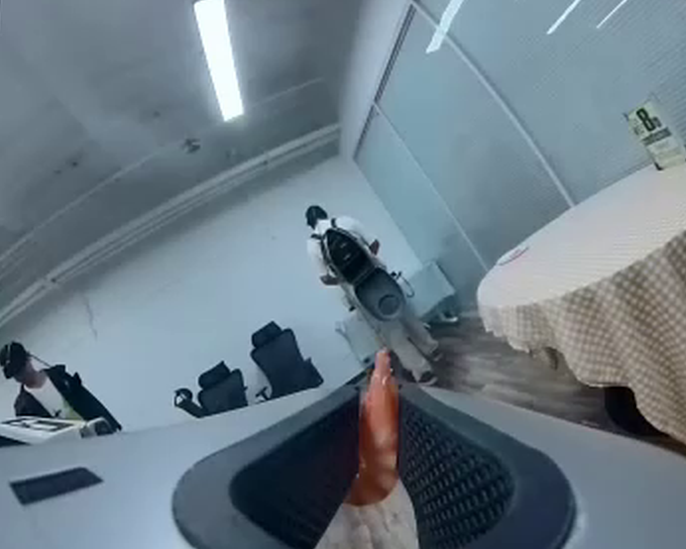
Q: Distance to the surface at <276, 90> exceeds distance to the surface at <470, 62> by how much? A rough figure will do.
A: The surface at <276, 90> is farther by 6 feet.
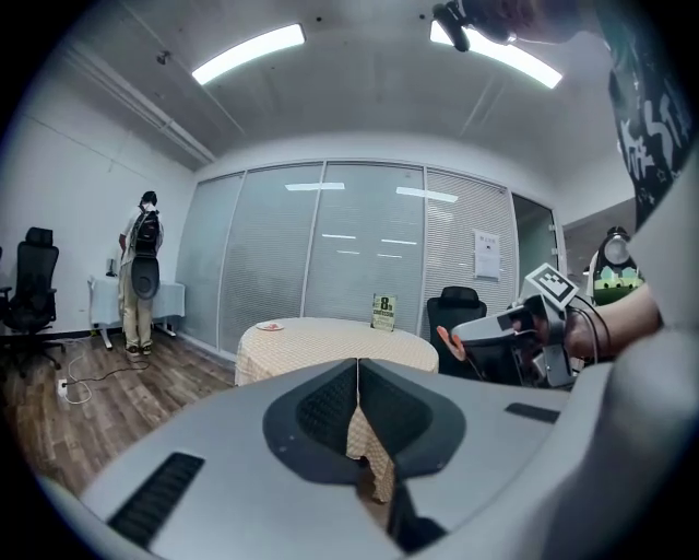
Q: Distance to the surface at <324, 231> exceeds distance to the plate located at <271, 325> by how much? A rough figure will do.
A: The surface at <324, 231> is farther by 2 feet.
